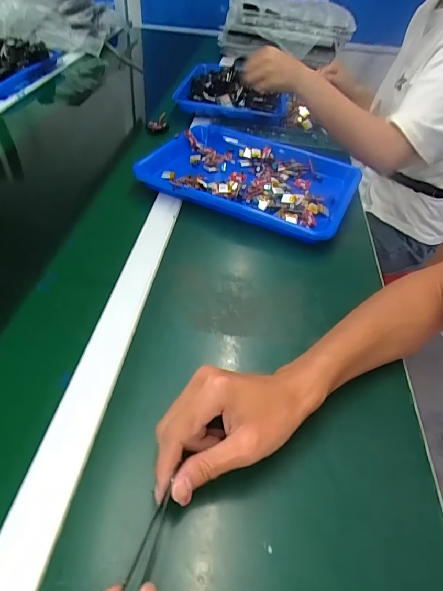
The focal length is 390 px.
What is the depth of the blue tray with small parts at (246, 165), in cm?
68.2
